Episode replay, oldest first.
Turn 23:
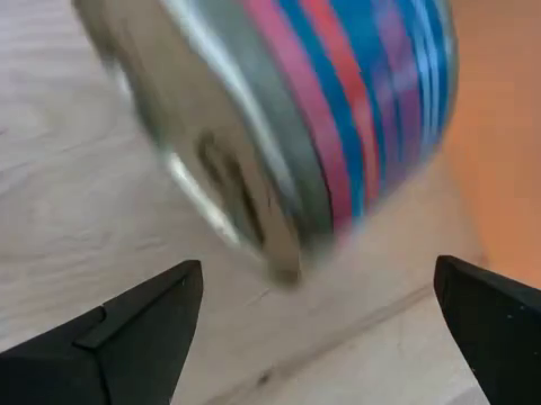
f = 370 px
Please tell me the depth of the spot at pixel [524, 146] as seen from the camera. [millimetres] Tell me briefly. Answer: 154 millimetres, roughly.
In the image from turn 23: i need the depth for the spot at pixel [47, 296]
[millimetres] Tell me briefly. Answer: The depth is 114 millimetres.
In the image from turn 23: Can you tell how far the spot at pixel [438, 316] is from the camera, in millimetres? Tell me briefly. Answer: 142 millimetres or so.
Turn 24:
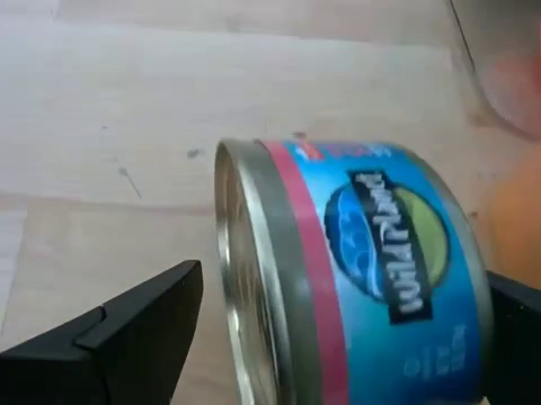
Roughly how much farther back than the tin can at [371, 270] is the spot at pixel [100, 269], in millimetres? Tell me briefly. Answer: Around 73 millimetres deeper.
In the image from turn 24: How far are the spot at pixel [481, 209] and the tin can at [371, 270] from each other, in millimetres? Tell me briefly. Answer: Close to 121 millimetres.
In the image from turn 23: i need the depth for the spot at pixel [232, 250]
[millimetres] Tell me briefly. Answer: 126 millimetres.
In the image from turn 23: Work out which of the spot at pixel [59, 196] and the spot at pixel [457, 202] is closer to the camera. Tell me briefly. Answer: Looks like the spot at pixel [59, 196].
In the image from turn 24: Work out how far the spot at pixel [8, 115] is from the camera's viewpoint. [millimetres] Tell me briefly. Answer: It's roughly 155 millimetres from the lens.
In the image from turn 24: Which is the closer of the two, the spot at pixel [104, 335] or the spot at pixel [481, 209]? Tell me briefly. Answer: The spot at pixel [104, 335] is closest.
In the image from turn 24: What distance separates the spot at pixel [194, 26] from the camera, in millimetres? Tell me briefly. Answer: Maybe 178 millimetres.
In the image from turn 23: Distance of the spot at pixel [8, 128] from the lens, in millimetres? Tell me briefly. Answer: Close to 114 millimetres.
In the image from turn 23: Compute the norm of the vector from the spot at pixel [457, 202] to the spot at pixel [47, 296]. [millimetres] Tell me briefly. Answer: Just about 151 millimetres.
